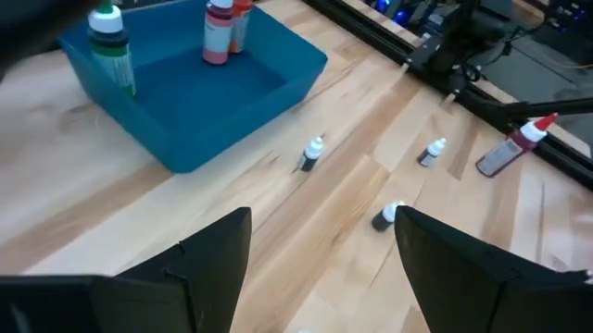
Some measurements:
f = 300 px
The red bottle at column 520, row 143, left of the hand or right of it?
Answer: Confirmed: right.
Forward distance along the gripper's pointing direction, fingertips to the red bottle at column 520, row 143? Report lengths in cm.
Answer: That'd be 31.7 centimetres.
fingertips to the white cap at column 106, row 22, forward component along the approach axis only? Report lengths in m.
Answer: The white cap at column 106, row 22: 0.203 metres.
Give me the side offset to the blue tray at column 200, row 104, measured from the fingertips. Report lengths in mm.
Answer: 135 millimetres to the left.
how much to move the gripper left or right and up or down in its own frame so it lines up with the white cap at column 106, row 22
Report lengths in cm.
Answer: To line the gripper up with the white cap at column 106, row 22 in its own frame, it should move 18.6 centimetres to the left and 8.9 centimetres up.
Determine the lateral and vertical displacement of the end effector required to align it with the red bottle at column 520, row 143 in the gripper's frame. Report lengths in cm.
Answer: Go 30.6 centimetres to the right and 5.5 centimetres down.
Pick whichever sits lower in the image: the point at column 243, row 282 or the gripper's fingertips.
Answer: The point at column 243, row 282 is lower in the image.
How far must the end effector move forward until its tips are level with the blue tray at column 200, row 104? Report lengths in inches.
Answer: Around 11.2 inches forward.
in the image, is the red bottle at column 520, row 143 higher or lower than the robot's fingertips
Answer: The red bottle at column 520, row 143 is higher in the image.
